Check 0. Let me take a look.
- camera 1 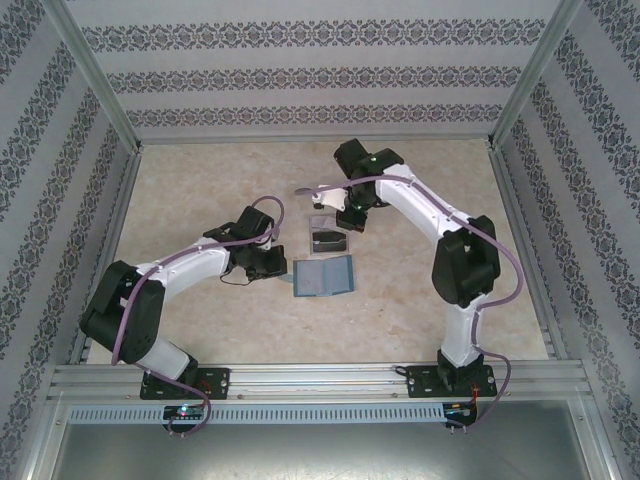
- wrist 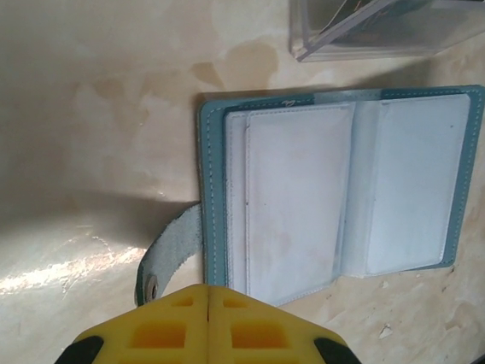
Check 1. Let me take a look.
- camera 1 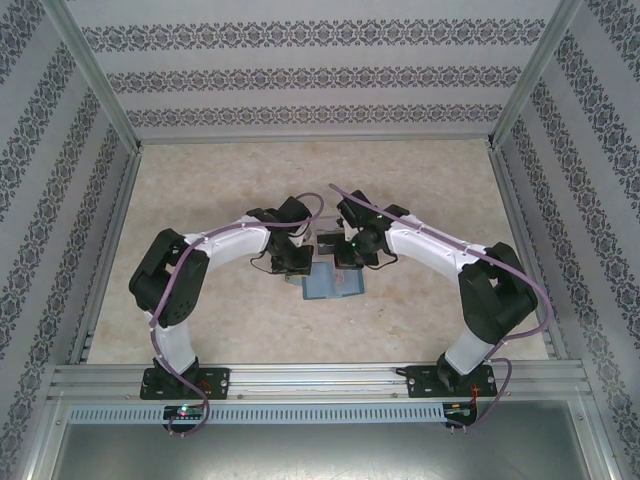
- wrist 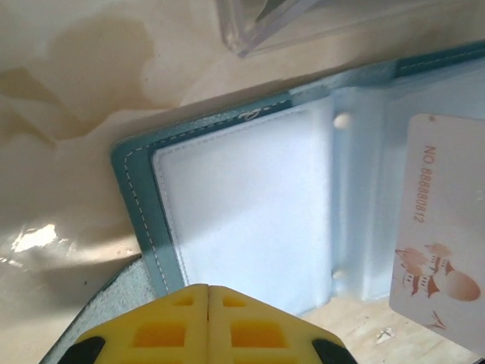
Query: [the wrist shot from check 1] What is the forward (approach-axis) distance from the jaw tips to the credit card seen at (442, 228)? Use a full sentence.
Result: The approach-axis offset between the TCP and the credit card seen at (442, 228) is 11 mm.
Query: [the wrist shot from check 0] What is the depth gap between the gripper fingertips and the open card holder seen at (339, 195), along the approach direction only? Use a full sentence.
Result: In the gripper's forward direction, the gap from the tips to the open card holder seen at (339, 195) measures 76 mm.
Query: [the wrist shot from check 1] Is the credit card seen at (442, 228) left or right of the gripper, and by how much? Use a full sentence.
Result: Taken left-right from the claw, the credit card seen at (442, 228) is located 67 mm right.
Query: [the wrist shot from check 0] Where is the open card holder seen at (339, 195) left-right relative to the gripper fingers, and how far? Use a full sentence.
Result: Lining my fingers up with the open card holder seen at (339, 195) takes a sideways move of 64 mm right.
